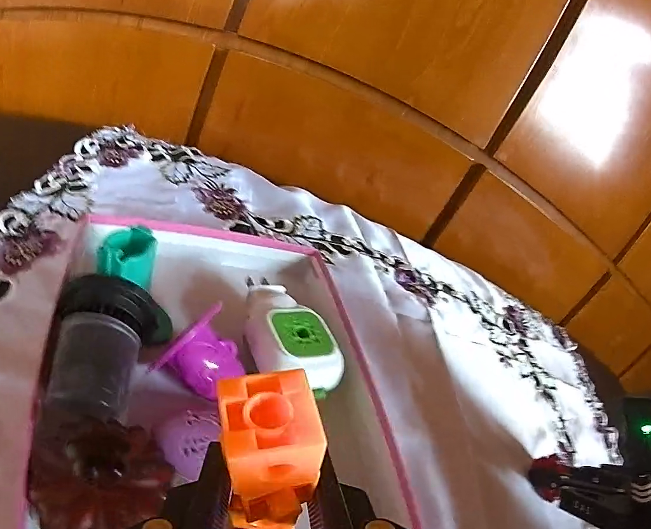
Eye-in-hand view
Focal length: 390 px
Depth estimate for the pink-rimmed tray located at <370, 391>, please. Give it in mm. 234
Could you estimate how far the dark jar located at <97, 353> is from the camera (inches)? 6.0
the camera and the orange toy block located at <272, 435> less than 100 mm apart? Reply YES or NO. YES
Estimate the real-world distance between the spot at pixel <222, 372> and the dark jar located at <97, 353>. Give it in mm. 67
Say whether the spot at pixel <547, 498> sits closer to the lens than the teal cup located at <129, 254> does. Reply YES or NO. NO
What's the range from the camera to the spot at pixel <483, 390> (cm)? 36.4
